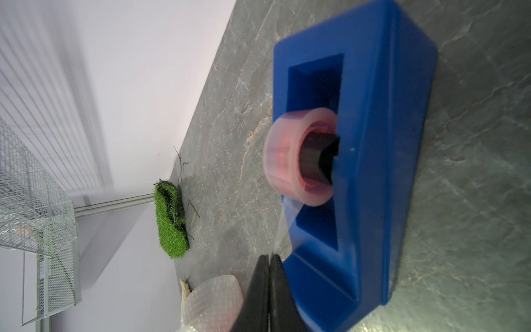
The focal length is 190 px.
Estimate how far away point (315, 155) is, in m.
0.081
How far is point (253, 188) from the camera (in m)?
0.249
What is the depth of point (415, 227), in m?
0.113
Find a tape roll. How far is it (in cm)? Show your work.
Position in the image: (294, 161)
Edges: (296, 200), (302, 111)
Span in pixels = sqrt((302 - 296)^2 + (200 - 111)^2) = 89 px
True span: about 4.0 cm
Depth = focal length * true span / span in pixels = 190 * 4.0 / 89 = 8.5 cm
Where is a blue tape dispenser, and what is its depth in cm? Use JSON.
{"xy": [373, 144], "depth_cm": 7.3}
